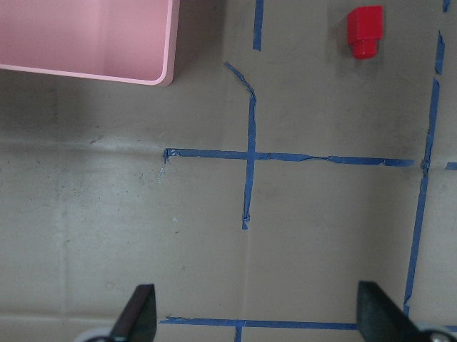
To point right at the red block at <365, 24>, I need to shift 15 cm to the right and 20 cm up.
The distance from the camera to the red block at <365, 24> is 39 cm.
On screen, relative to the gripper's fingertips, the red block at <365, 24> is higher.
